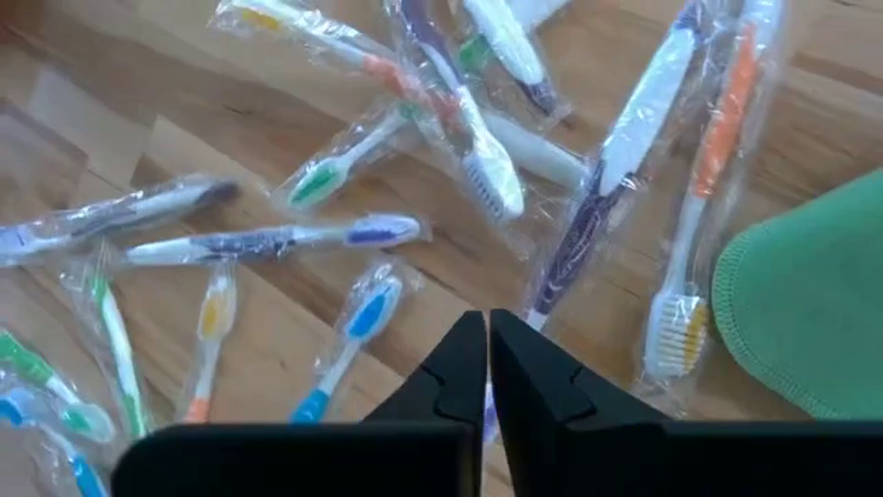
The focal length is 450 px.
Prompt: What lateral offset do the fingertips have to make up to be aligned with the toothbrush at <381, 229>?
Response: For the toothbrush at <381, 229>: 39 millimetres left.

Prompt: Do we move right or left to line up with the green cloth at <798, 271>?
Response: right

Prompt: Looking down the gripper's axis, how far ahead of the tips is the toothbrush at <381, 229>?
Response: 78 millimetres or so.

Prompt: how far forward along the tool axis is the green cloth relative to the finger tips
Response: Approximately 30 millimetres.

